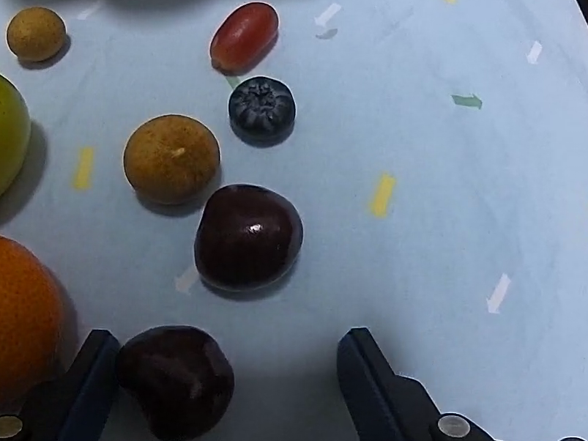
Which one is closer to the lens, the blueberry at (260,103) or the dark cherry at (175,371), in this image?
The dark cherry.
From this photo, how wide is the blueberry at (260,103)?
About 2.1cm.
